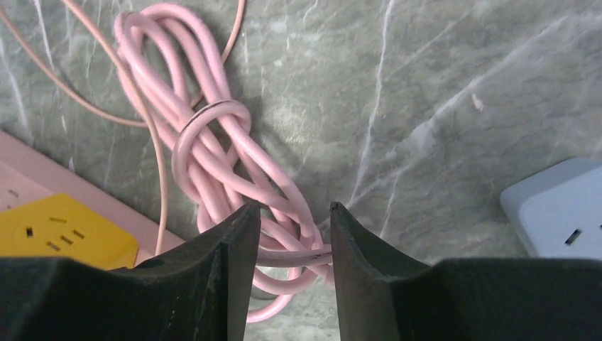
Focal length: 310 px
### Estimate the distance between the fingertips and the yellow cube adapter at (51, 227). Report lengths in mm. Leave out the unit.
123

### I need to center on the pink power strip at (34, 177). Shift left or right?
left

